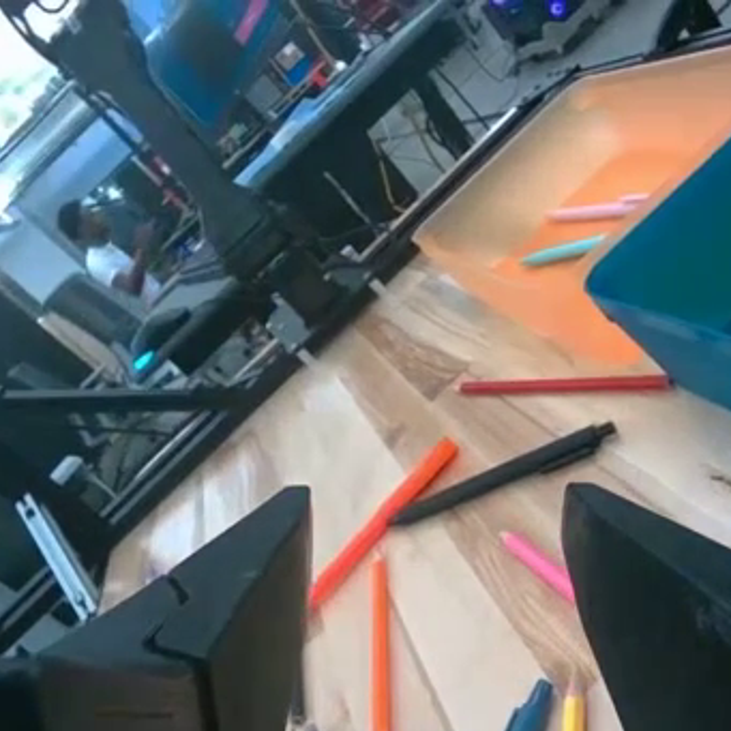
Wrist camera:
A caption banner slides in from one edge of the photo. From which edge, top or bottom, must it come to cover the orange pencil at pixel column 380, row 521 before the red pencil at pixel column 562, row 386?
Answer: Bottom.
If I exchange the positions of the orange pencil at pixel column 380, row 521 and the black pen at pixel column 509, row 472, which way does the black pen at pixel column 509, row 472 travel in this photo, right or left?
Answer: Left.
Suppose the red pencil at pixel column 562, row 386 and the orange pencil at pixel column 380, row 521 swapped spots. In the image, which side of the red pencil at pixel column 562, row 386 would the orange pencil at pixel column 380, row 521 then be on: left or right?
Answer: Right.
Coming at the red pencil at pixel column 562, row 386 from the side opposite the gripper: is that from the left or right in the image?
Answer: Right.
